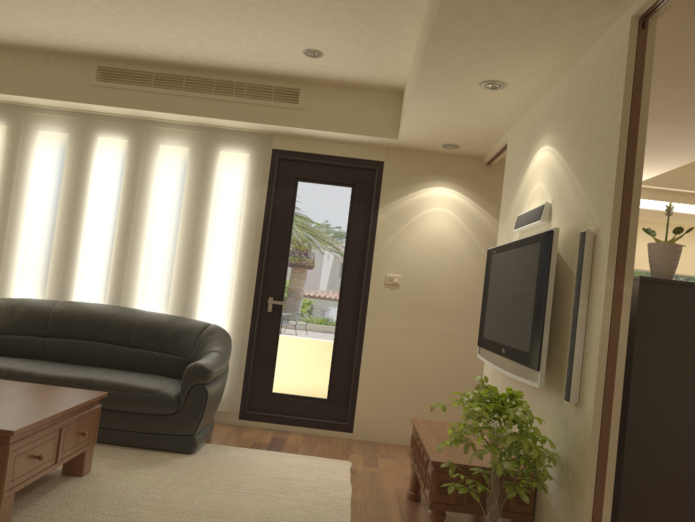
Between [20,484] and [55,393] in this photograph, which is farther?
[55,393]

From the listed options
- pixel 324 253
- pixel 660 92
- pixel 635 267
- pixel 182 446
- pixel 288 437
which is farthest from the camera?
pixel 635 267

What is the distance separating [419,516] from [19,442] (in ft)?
7.25

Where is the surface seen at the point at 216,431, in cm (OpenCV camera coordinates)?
(-108, 141, 496)

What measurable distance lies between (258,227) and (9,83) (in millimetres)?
2435

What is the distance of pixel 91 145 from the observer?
17.7ft

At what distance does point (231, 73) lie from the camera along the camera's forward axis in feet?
16.8

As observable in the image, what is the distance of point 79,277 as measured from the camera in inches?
210

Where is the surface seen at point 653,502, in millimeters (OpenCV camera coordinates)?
(1352, 1064, 2655)

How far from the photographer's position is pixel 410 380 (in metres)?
5.29

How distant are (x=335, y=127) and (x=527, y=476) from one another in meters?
3.37

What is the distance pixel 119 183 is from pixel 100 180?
0.17 meters

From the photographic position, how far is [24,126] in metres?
5.41

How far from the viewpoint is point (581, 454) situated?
2.51m

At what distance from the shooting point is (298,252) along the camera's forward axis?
17.8 feet

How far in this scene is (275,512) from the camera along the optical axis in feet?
11.1

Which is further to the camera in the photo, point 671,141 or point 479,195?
point 479,195

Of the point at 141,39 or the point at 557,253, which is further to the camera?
the point at 141,39

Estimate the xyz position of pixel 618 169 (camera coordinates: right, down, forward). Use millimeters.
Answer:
(1121, -378, 2489)

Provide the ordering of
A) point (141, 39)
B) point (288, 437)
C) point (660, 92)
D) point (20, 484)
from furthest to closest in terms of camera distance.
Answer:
point (288, 437), point (141, 39), point (660, 92), point (20, 484)

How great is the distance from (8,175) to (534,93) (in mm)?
4522

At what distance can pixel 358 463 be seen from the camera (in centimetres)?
453

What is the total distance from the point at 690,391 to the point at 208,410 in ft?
10.1
